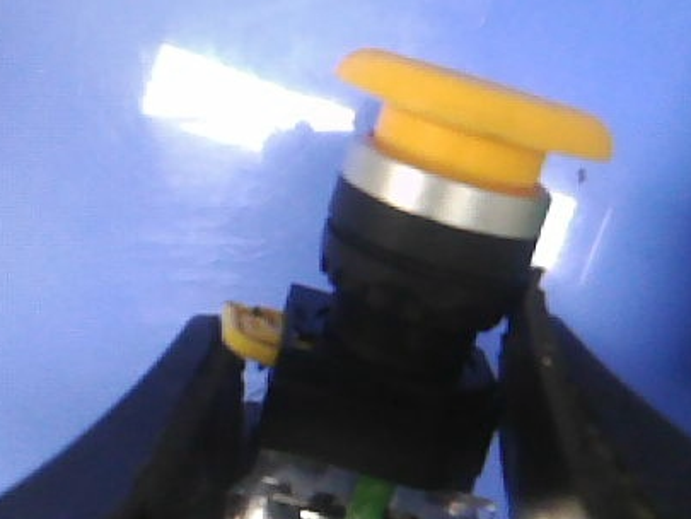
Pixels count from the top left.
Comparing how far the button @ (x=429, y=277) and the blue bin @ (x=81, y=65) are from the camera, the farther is the blue bin.
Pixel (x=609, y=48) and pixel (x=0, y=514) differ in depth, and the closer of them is pixel (x=0, y=514).
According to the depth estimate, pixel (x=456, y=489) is 118 millimetres from the camera.
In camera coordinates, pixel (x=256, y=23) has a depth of 194 millimetres.
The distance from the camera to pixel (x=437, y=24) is 194 millimetres.
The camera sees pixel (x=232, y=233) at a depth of 200 millimetres.
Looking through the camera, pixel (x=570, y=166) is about 197 millimetres away.
